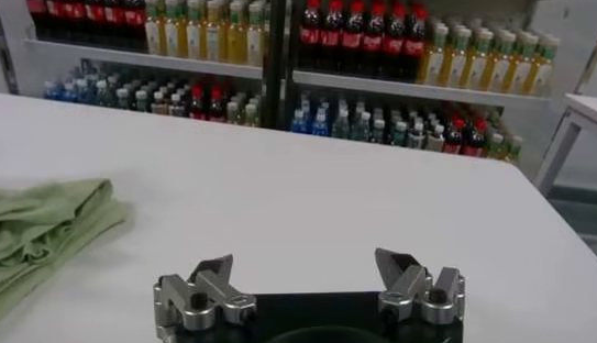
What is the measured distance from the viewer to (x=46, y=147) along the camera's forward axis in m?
0.505

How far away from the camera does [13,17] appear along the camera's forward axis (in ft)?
4.324

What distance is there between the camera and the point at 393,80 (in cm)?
124.4

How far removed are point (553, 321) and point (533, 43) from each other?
1128 millimetres

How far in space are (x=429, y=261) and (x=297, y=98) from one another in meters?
1.176

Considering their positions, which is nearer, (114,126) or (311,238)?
(311,238)

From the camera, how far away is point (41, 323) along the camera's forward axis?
0.273 metres

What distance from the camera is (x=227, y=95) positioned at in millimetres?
1403

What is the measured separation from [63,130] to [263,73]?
2.434ft

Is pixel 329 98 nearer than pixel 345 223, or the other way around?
pixel 345 223

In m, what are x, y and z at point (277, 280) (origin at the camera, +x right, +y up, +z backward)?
(-0.019, -0.101, -0.334)

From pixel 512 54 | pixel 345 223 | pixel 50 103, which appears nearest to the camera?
pixel 345 223

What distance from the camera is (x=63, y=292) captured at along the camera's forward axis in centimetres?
29.9

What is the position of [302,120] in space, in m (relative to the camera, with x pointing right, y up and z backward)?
(0.016, 0.187, -1.351)

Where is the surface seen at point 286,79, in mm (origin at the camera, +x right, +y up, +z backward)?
(-41, 309, -1242)

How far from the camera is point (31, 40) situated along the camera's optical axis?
1.301 m

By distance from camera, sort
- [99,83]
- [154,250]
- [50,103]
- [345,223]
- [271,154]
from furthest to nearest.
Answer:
[99,83]
[50,103]
[271,154]
[345,223]
[154,250]

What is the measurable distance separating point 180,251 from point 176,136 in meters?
0.263

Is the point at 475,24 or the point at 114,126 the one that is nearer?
the point at 114,126

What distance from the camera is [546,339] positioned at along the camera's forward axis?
305mm

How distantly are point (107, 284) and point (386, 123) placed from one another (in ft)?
4.094

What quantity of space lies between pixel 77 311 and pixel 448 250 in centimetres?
35.9

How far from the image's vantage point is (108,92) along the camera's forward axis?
1373 mm
